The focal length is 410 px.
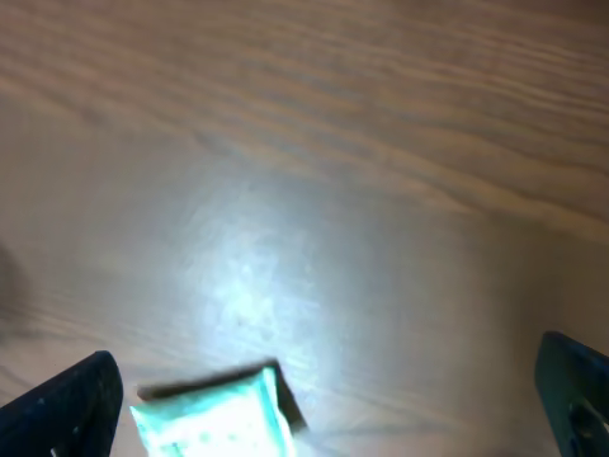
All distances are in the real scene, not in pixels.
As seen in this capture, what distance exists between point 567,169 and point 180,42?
267 millimetres

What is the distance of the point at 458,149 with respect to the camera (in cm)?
27.0

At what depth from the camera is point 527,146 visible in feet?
0.870

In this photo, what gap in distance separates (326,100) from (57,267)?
0.247 m

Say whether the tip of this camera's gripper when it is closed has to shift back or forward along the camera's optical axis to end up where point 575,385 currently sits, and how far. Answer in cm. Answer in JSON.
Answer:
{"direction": "back", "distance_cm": 1.7}

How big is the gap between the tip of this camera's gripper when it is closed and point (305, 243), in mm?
208

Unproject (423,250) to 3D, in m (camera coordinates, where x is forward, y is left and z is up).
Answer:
(0.294, -0.086, -0.016)

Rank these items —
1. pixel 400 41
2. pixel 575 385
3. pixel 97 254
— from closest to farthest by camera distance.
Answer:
pixel 575 385, pixel 400 41, pixel 97 254

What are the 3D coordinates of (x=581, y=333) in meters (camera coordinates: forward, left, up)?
(0.301, -0.208, -0.079)

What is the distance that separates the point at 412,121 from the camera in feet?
0.875

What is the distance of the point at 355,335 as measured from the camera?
1.052ft

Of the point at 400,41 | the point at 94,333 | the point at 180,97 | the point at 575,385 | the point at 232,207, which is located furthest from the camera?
the point at 94,333

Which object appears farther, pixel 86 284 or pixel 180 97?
pixel 86 284

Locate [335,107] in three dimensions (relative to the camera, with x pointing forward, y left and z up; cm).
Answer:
(26.9, -2.1, 7.9)

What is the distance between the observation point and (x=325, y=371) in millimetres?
334

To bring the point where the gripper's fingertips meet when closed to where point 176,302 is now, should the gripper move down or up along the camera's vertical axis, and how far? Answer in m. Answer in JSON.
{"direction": "down", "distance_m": 0.024}

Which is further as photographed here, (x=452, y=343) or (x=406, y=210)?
(x=452, y=343)

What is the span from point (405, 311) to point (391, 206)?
3.29 inches

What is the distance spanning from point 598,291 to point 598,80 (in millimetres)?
147

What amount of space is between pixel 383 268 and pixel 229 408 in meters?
0.170

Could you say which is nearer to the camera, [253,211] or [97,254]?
[253,211]

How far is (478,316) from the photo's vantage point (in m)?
0.306

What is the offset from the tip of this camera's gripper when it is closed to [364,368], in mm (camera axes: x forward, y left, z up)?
(234, -46, -78)

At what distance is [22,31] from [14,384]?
295 mm

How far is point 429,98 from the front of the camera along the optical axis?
26.1 cm

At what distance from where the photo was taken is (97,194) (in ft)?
1.007

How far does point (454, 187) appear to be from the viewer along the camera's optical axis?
27.8 cm
